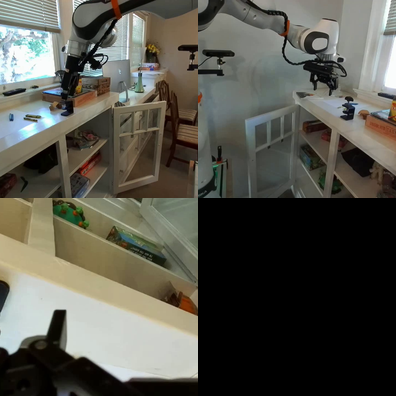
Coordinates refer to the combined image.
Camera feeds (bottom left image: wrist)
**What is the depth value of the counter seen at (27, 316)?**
About 304 mm

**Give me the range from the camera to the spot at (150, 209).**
About 1175 mm

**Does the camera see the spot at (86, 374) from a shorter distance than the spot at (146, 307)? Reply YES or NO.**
YES

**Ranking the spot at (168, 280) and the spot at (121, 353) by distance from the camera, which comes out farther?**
The spot at (168, 280)

